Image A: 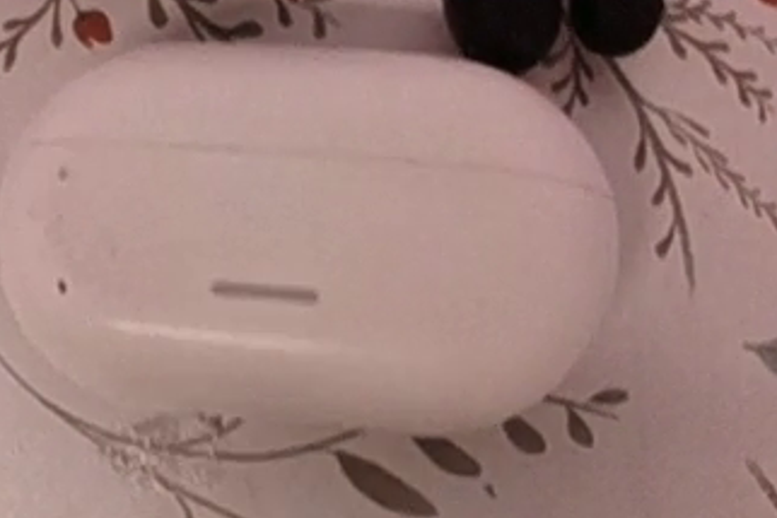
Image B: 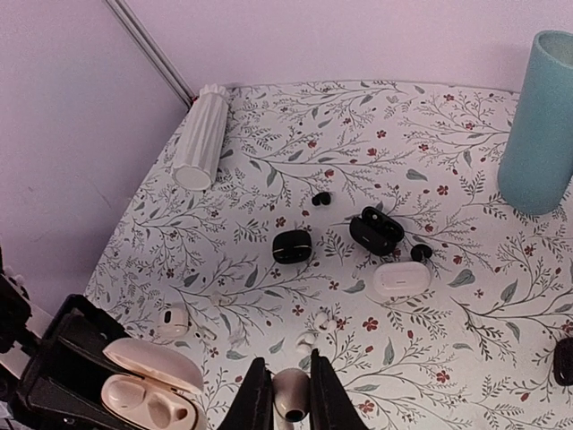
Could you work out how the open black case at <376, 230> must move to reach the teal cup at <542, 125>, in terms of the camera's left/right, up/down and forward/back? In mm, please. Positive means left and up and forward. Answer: -131, 103, -153
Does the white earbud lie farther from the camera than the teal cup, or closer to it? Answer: closer
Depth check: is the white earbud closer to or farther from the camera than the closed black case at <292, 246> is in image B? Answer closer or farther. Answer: closer
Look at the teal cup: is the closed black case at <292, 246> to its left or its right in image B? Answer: left
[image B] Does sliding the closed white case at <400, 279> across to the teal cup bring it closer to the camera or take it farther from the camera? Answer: closer
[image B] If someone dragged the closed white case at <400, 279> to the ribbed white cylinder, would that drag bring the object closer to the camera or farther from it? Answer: farther
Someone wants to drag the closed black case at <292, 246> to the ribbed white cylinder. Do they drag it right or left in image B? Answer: left
